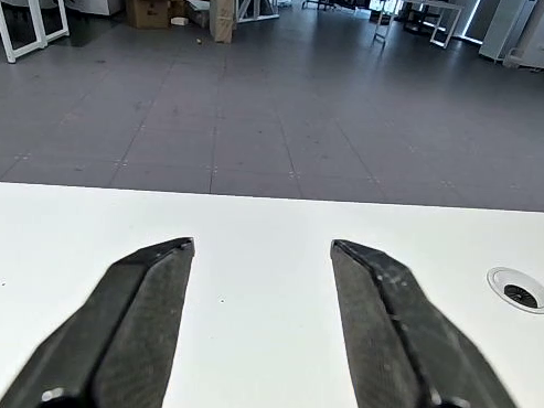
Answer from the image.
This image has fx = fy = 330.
<question>Depth reading at pixel column 64, row 244, in cm? Roughly is fine. Write numbers in words.</question>
<answer>Thirty centimetres.</answer>
<question>Depth reading at pixel column 166, row 205, in cm? Roughly is fine. Write numbers in words.</question>
<answer>Thirty-six centimetres.</answer>
<question>depth from camera for pixel column 159, row 277
(Unit: cm) Roughly is fine. Write numbers in words.</question>
<answer>Seven centimetres.</answer>
<question>which one closer to camera, pixel column 240, row 306 or pixel column 231, row 369?</question>
<answer>Pixel column 231, row 369.</answer>
<question>So how far away from us is pixel column 356, row 214 in this picture, in cm? Roughly is fine. Write numbers in words.</question>
<answer>Forty centimetres.</answer>
<question>What is the depth value of pixel column 228, row 225, in cm? Roughly is fine. Write numbers in words.</question>
<answer>Thirty-five centimetres.</answer>
